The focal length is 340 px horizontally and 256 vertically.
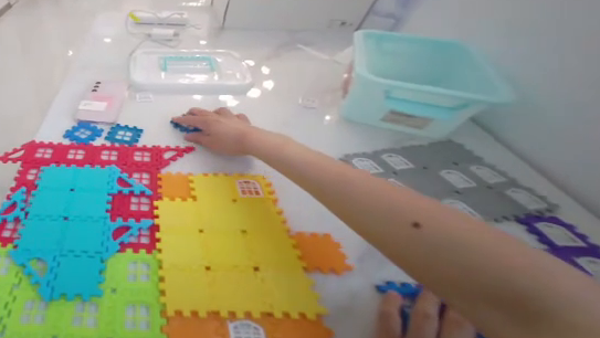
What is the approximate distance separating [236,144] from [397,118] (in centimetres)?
28.5

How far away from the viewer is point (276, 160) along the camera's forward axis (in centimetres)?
43.1

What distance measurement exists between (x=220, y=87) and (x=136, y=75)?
167mm

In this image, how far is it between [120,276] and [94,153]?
0.21 m

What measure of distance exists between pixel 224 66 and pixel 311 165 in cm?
41.1

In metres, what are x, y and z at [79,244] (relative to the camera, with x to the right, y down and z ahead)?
(-0.220, 0.120, 0.351)

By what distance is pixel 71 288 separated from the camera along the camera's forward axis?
32.5cm

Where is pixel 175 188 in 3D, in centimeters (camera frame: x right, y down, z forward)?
(-14.4, 4.2, 44.5)

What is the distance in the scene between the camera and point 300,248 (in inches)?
17.63

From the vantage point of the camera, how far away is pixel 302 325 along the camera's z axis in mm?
395

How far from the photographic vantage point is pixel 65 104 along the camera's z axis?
1.594 ft

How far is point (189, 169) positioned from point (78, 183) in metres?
0.15

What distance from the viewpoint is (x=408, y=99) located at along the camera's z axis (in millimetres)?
601

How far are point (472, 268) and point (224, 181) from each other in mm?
246

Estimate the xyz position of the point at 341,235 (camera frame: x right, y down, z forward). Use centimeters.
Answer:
(3.7, 9.4, 49.1)

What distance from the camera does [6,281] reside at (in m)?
0.30

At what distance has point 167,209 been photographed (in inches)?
16.56

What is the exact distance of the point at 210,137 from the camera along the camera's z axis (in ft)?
1.56
